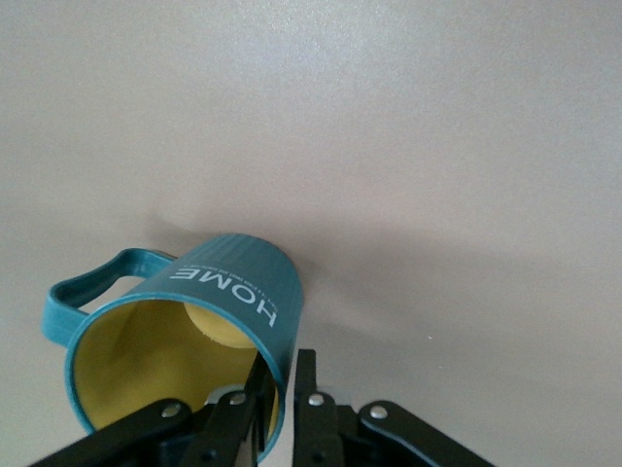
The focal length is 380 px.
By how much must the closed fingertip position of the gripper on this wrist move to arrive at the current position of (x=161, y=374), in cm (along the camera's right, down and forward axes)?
(-6.5, 1.0, 2.4)

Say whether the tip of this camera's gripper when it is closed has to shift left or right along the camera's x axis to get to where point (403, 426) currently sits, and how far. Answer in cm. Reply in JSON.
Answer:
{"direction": "right", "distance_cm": 3.6}

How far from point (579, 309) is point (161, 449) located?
0.238 metres

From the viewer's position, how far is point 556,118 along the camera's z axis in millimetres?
201

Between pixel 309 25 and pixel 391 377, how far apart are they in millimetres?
216

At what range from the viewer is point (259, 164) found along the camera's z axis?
218mm

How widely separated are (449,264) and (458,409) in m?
0.102

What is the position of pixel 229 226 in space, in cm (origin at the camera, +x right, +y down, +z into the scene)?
(-5.0, -0.5, 22.7)

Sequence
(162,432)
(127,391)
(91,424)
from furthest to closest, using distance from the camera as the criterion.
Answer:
1. (127,391)
2. (91,424)
3. (162,432)

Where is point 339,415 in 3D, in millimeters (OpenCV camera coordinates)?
(8, 56, 115)

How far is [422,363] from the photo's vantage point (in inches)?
9.52

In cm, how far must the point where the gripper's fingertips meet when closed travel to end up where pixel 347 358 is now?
8.9

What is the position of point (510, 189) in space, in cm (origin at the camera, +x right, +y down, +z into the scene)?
(11.1, -2.6, 21.1)

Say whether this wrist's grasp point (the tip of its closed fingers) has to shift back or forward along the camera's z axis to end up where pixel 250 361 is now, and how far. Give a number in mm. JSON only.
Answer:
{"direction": "forward", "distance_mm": 54}

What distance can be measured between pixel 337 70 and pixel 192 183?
10.5 cm

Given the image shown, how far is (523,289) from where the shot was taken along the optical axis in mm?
225

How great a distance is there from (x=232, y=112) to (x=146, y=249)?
0.092m

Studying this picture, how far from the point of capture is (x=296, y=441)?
9.2 centimetres

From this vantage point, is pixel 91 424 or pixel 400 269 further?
pixel 400 269

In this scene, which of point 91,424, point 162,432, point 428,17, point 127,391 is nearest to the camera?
point 162,432

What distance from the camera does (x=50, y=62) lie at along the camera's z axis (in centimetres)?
21.0

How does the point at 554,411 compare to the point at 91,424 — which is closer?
the point at 91,424

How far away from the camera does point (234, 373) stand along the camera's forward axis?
0.210 m

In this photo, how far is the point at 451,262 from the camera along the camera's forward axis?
0.224 m

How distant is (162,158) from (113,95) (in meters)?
0.044

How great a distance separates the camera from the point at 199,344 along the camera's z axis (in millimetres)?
217

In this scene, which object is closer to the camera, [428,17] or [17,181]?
[428,17]
